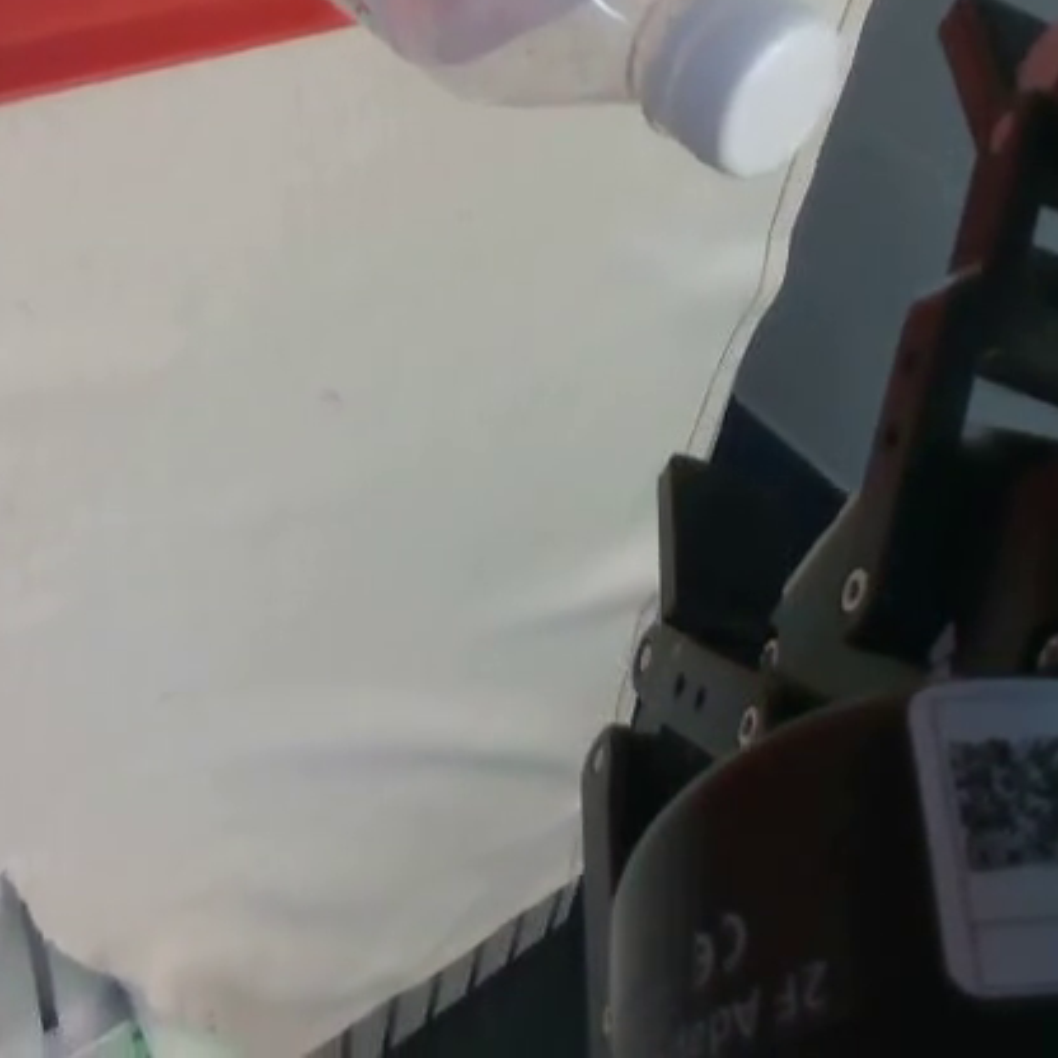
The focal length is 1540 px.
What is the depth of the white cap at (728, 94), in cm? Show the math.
True size ≈ 3.1 cm
Edge pixels: (687, 148), (801, 1)
Apparent size = √((801 - 687)² + (148 - 1)²) = 186 px
Depth = focal length × true size / apparent size = 1540 × 3.1 / 186 = 25.7 cm
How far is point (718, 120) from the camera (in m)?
0.26
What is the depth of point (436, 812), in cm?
94.5
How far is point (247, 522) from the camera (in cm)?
63.2
